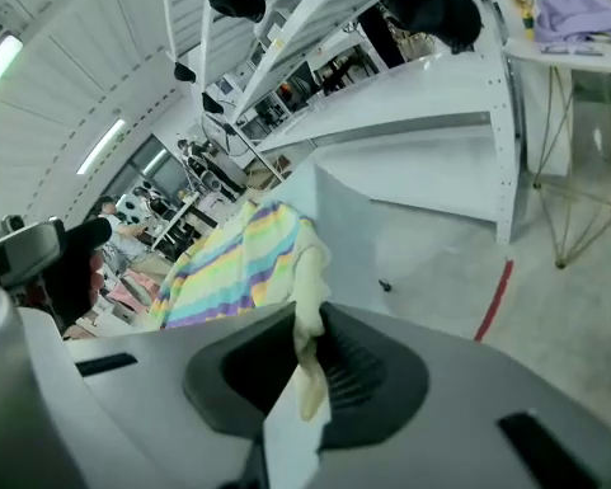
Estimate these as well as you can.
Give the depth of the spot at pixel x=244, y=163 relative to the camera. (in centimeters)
435.4cm
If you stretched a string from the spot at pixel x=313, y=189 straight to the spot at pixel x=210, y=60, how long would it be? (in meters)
1.422m
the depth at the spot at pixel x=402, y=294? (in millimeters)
793mm
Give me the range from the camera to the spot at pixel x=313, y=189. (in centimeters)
36.2cm
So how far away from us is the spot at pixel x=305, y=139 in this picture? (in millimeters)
967mm
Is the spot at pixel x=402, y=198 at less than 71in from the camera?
Yes
